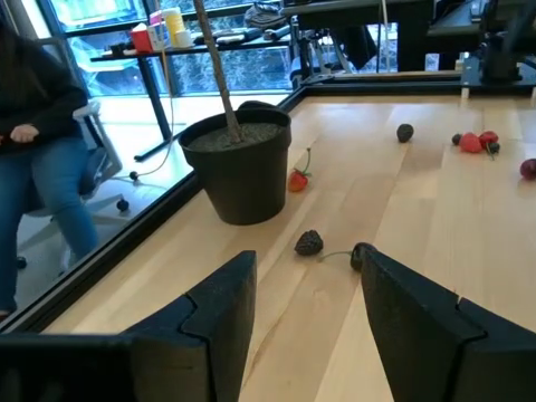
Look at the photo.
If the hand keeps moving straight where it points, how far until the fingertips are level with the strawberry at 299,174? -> approx. 328 mm
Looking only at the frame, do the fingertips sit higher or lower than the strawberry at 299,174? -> lower
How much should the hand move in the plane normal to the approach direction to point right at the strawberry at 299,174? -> right: 14 mm and down: 60 mm
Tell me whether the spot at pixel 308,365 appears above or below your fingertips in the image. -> below
